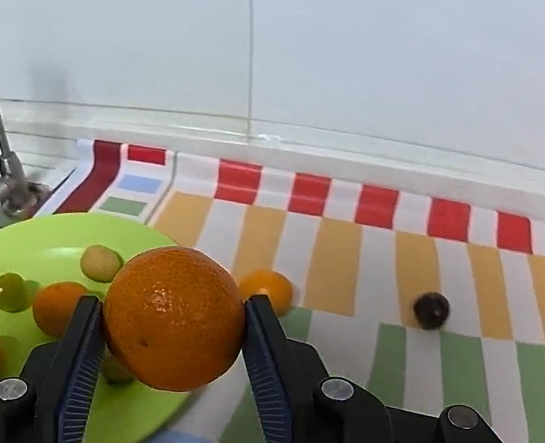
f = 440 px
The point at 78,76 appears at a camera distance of 0.40 m.
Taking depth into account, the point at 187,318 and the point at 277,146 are 0.32 m apart.
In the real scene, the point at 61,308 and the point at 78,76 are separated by 0.27 m, point to point.
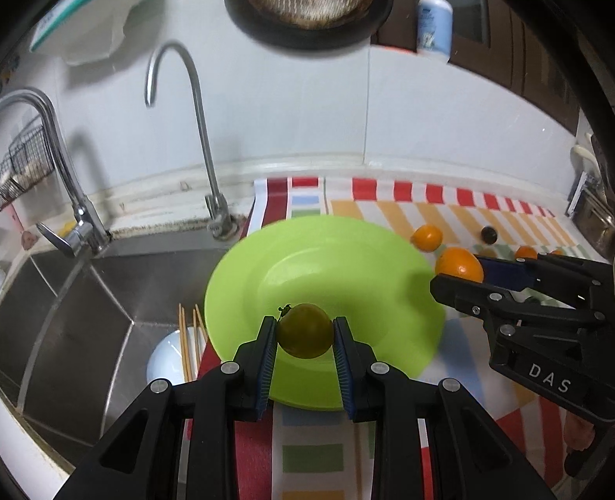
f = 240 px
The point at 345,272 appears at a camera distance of 0.24 m.
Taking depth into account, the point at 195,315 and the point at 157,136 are 0.32 m apart.
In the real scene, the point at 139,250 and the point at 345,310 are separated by 0.32 m, point to point.
